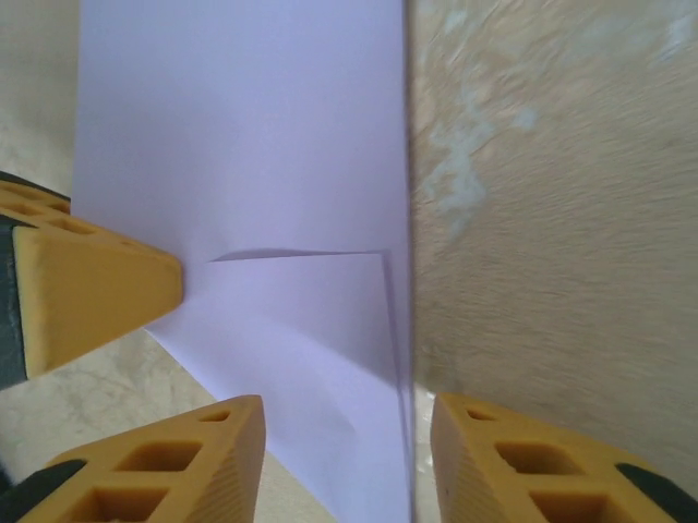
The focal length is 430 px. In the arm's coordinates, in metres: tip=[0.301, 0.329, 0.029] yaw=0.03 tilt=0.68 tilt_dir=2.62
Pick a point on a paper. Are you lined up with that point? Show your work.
Paper: at (241, 124)
Spot straight below the gripper: (389, 386)
Offset right in the picture ~ -0.047 m
Offset up in the picture ~ 0.067 m
Picture right, in the arm's axes = (cos(yaw), sin(yaw)) = (cos(0.03), sin(0.03)) = (1.000, 0.030)
Picture up, in the arm's axes = (-sin(yaw), cos(yaw)) = (-0.030, 1.000)
Move = offset right * picture right + offset up * picture up = -0.047 * (1.000, 0.030) + 0.067 * (-0.030, 1.000) = (-0.049, 0.066) m
New position = tip + move = (0.301, 0.329) + (-0.049, 0.066) = (0.252, 0.395) m
Distance to move = sqrt((-0.049)**2 + 0.066**2) = 0.082 m
Lined up (within 0.02 m)? 0.082 >= 0.02, so no
